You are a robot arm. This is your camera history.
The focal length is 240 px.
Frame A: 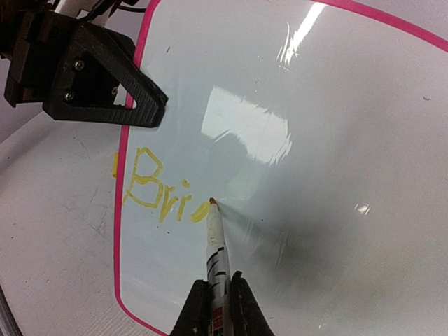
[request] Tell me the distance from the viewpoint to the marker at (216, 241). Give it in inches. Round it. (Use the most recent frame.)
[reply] About 4 inches.
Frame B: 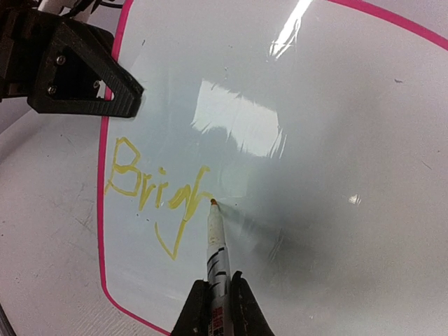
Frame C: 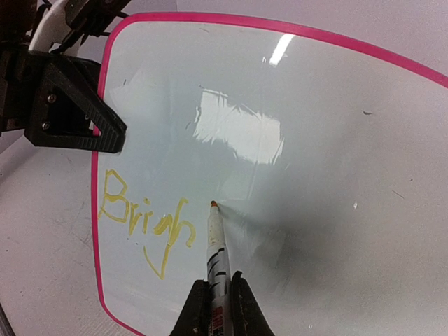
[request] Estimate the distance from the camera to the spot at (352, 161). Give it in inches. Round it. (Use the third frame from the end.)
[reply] About 4 inches.
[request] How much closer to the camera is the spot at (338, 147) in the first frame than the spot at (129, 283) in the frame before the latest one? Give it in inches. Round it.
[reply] 3 inches.
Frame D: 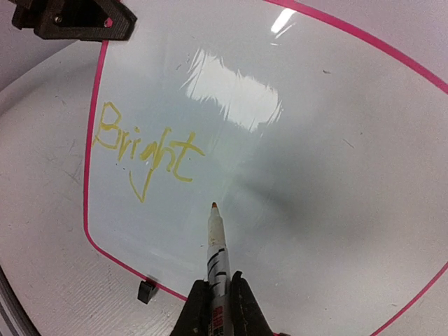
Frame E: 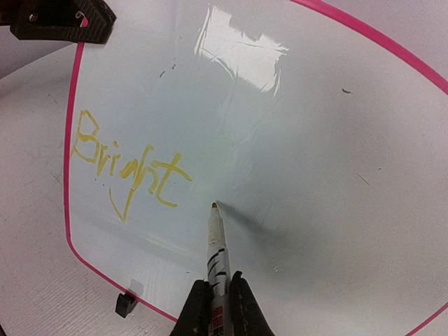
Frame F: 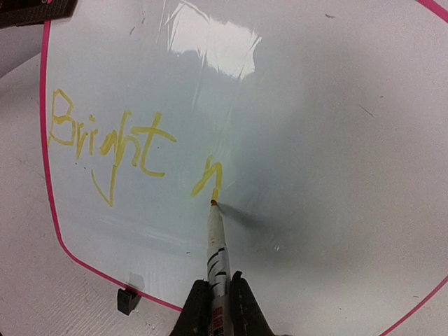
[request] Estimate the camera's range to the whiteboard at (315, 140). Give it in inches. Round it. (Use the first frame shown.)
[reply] About 4 inches.
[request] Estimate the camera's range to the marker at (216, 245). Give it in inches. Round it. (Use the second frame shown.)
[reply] About 4 inches.
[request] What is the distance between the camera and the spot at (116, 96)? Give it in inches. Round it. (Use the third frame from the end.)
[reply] About 7 inches.
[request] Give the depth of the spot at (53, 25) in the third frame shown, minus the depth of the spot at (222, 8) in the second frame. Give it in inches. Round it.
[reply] 1 inch.
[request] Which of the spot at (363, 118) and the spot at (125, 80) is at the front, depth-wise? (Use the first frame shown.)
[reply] The spot at (363, 118).
